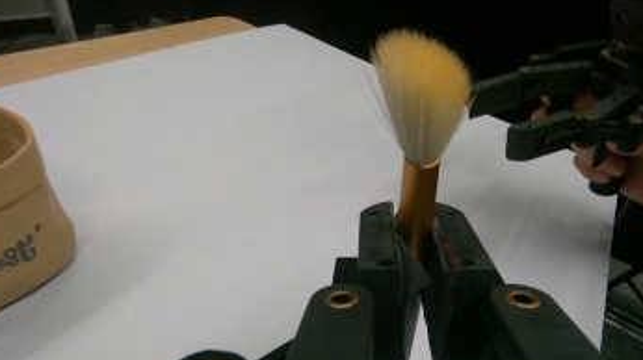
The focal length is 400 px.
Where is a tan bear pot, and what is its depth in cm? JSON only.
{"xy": [25, 234], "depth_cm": 18.8}
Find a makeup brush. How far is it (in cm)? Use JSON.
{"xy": [420, 69], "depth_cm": 7.9}
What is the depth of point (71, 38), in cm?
138.5
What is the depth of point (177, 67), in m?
0.419
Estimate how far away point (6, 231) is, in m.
0.180
